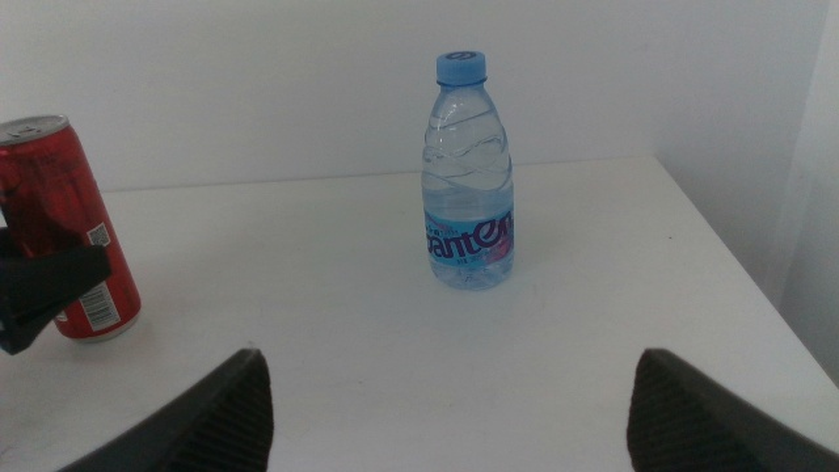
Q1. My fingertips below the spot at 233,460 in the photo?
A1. No.

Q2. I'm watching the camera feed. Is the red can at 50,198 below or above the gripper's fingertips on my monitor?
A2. Above.

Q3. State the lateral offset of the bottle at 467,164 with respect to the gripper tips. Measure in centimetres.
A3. 2.4 centimetres right.

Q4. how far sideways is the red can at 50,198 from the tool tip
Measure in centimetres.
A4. 23.1 centimetres left.

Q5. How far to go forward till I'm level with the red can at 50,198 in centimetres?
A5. Around 24.5 centimetres.

